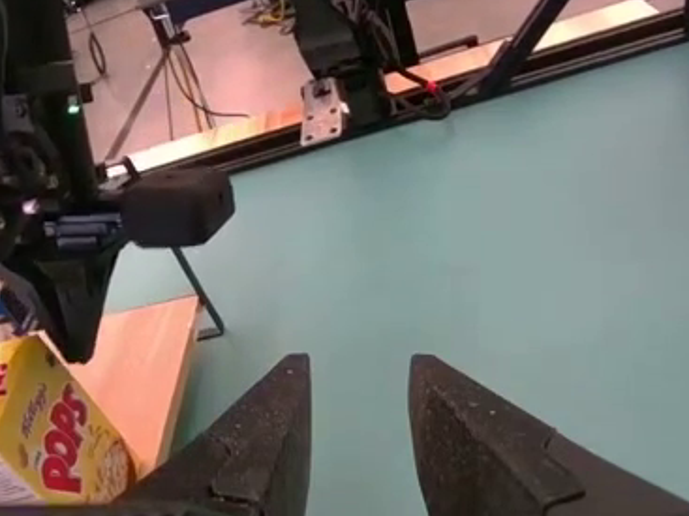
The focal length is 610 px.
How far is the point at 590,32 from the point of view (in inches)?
28.80

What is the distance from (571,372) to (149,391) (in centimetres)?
29.1

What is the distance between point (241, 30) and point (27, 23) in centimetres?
419.6

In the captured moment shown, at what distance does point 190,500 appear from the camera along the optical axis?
0.058m

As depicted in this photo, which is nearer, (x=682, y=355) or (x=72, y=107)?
(x=72, y=107)

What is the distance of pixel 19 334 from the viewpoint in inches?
19.08

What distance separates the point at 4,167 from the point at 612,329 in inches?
14.71

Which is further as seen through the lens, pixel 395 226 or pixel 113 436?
pixel 395 226

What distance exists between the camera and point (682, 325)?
0.405 m

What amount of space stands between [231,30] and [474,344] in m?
4.202

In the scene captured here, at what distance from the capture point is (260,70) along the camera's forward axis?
3473 millimetres

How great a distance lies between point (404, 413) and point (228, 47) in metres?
3.914

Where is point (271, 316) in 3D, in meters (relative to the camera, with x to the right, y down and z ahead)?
(-0.064, 0.051, 0.526)

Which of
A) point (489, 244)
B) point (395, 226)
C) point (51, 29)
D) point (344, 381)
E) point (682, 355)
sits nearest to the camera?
point (51, 29)

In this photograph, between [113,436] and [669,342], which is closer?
[113,436]

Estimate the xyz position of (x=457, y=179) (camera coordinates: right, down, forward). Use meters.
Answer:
(0.108, -0.076, 0.602)

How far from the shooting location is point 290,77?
3271 millimetres

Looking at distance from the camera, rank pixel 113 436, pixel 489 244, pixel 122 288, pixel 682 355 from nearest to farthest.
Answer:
1. pixel 113 436
2. pixel 682 355
3. pixel 489 244
4. pixel 122 288

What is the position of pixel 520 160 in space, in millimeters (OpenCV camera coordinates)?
(167, -93, 596)

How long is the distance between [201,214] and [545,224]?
33.6cm

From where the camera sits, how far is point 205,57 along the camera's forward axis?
3.946m

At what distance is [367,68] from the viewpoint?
0.687 metres

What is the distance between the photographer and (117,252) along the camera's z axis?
303mm
